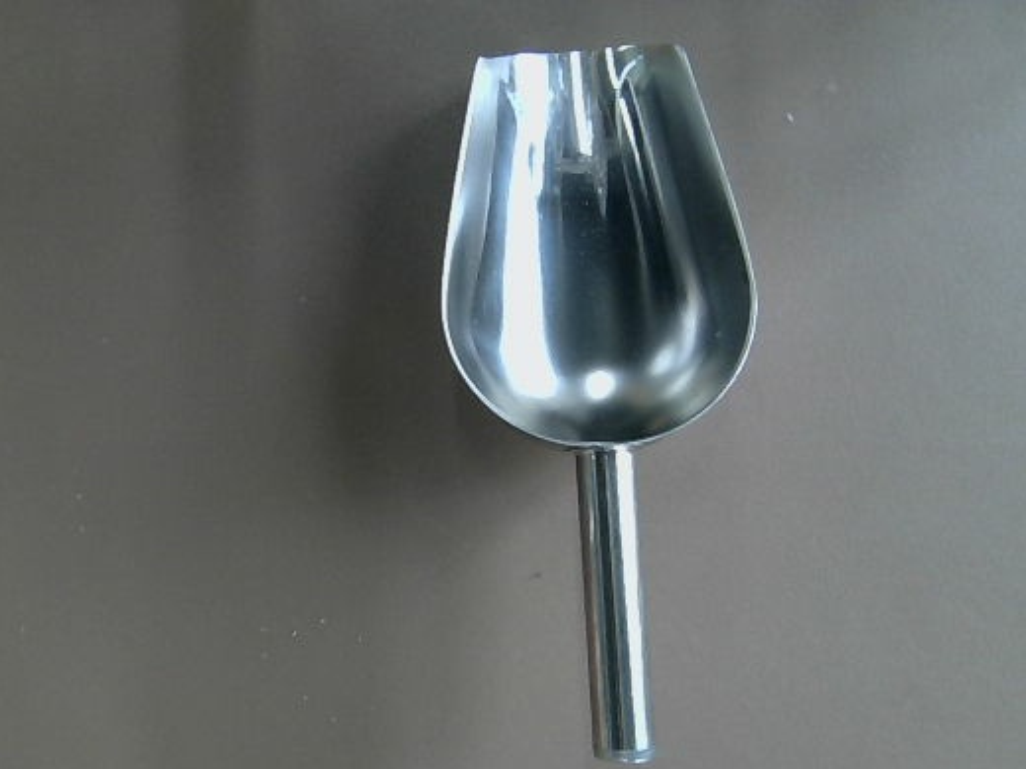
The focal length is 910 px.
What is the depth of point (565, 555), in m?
0.326
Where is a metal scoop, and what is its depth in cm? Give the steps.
Location: (600, 257)
Edges: (599, 50), (599, 756)
Span in pixels = 756 - 50 = 706 px
Real span ≈ 23.3 cm
Depth = focal length · real span / span in pixels = 910 · 23.3 / 706 = 30.0 cm
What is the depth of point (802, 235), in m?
0.318
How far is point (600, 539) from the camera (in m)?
0.274
